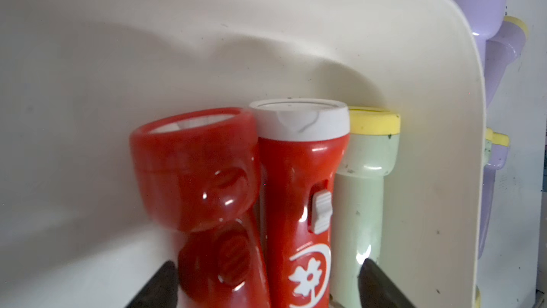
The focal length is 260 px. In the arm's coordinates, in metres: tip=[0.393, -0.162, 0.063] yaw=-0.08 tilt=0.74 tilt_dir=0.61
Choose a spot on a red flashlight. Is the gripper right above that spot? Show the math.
Red flashlight: pixel (193, 152)
Where the gripper would land: (258, 262)
Error right in the image ~ -0.028 m
Error up in the image ~ 0.043 m
Image right, in the arm's axes = (cos(yaw), sin(yaw)) = (cos(-0.08), sin(-0.08)) = (0.997, -0.080)
Image up, in the arm's axes = (-sin(yaw), cos(yaw)) = (0.080, 0.997)
Move = error right * image right + error up * image up = -0.028 * (0.997, -0.080) + 0.043 * (0.080, 0.997) = (-0.024, 0.045) m
New position = tip + move = (0.393, -0.162) + (-0.024, 0.045) = (0.369, -0.117) m
Length of the move = sqrt((-0.024)**2 + 0.045**2) = 0.051 m
Lined up (within 0.02 m)? 0.051 >= 0.02, so no
